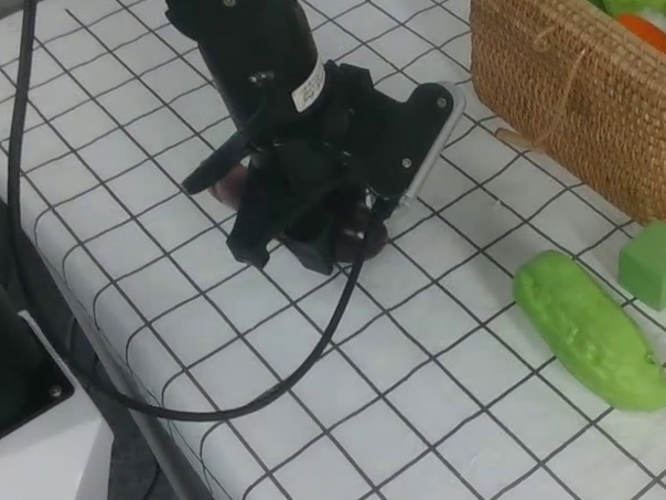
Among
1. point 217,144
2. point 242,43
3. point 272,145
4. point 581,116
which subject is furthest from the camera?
point 217,144

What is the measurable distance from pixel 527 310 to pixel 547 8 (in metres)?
0.20

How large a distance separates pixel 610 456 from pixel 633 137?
7.92 inches

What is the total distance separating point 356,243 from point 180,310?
13.6 centimetres

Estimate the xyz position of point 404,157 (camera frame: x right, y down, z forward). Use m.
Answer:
(0.040, -0.053, 0.567)

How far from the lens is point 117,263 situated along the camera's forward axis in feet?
2.36

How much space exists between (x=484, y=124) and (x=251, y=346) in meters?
0.26

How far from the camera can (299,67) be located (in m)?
0.53

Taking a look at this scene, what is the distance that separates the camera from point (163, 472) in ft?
5.14

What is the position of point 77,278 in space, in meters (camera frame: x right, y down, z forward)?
(-0.177, 0.021, 0.719)

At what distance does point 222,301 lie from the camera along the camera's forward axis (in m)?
0.68

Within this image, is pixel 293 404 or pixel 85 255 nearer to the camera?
pixel 293 404

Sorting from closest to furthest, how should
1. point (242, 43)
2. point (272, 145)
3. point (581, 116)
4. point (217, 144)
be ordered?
1. point (242, 43)
2. point (272, 145)
3. point (581, 116)
4. point (217, 144)

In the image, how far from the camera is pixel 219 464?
59.0 centimetres

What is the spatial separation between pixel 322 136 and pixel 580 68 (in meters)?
0.18

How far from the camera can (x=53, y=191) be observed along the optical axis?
785 millimetres

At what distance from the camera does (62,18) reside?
0.96 m

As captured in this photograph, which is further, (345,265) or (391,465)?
(345,265)

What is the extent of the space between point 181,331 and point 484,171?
0.24 m

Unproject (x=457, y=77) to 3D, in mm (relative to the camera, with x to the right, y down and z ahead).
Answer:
(100, -138, 802)

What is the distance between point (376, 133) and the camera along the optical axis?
0.57m

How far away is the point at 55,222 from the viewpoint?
760mm

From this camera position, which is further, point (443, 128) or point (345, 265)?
point (345, 265)
